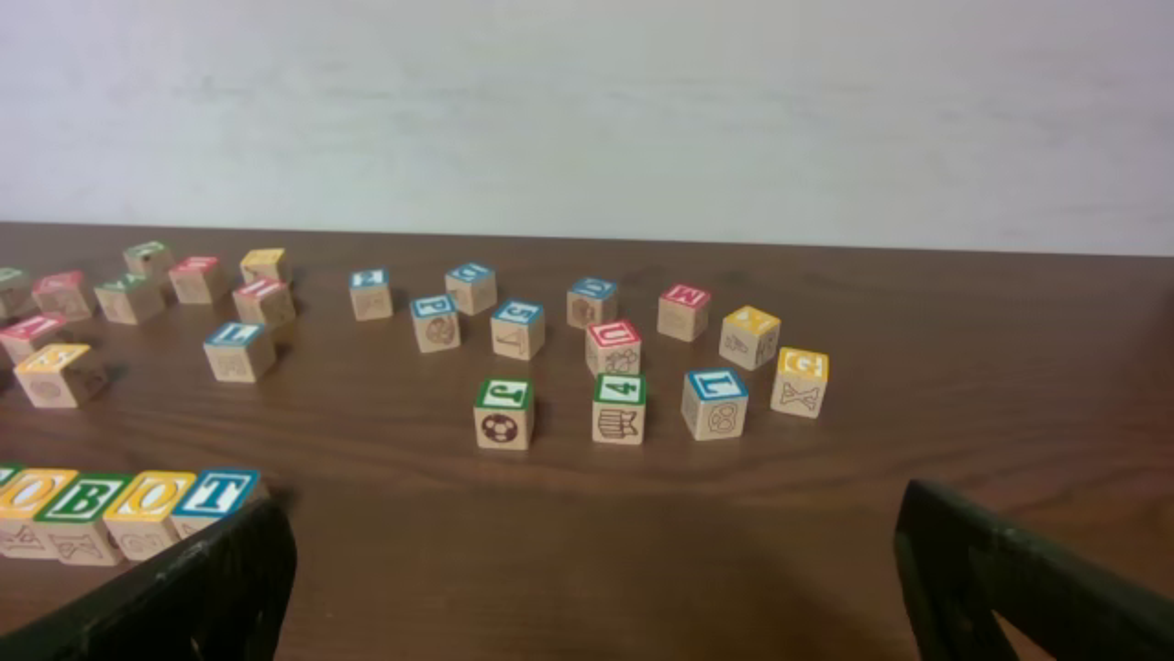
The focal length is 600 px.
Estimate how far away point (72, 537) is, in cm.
27.3
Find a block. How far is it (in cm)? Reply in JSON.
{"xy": [716, 397], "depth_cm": 34.7}
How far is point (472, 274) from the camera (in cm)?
48.4
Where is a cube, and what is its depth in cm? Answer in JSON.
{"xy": [503, 412], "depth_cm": 33.9}
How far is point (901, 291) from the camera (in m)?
0.531
